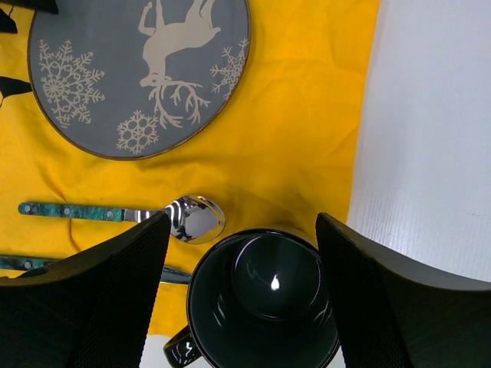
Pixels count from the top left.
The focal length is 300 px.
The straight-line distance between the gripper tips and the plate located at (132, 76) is 20.1 centimetres.
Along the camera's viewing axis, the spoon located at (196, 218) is 24.8 centimetres out.
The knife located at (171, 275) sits 26.2 centimetres from the camera.
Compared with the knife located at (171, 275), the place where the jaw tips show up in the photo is higher.
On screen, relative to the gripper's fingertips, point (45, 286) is lower.
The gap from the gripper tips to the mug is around 12.5 centimetres.
